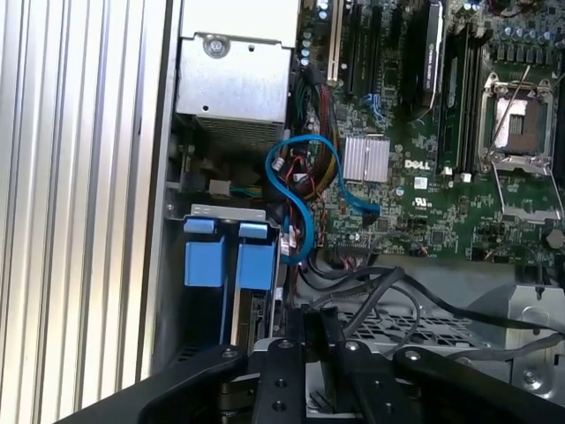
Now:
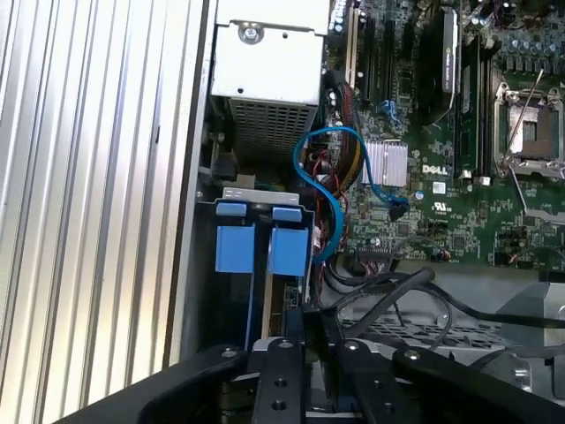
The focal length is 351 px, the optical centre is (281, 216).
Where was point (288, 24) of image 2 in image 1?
[254, 36]
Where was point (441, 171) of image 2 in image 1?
[424, 166]
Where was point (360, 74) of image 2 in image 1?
[344, 66]
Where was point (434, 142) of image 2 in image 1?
[418, 136]
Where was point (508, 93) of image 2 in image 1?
[496, 84]
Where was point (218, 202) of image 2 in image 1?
[187, 219]
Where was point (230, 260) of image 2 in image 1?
[199, 274]
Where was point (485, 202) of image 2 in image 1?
[465, 198]
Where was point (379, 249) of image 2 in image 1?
[358, 244]
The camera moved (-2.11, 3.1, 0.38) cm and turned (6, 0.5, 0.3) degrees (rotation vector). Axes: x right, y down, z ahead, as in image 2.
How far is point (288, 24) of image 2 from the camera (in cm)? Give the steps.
Match in image 1: (254, 36)
Lens distortion: small
Corrected for the turn = (254, 36) rotated by (-6, -0.5, -0.3) degrees = (251, 80)
Shift in y = 80 - 24 = 56 px
Pixels from centre = 80 - 216 = -136 px
Depth = (focal length · move down - pixels from centre · move ahead) / shift = (351 · 3.1 - (-136) · 0.38) / 56 = (1088.1 - (-51.68)) / 56 = 1139.78 / 56 = 20.4 cm
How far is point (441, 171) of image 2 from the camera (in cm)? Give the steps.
Match in image 1: (424, 166)
Lens distortion: small
Corrected for the turn = (424, 166) rotated by (-6, -0.5, -0.3) degrees = (419, 202)
Shift in y = 202 - 171 = 31 px
Pixels from centre = 202 - 216 = -14 px
Depth = (focal length · move down - pixels from centre · move ahead) / shift = (351 · 3.1 - (-14) · 0.38) / 31 = (1088.1 - (-5.32)) / 31 = 1093.42 / 31 = 35.3 cm
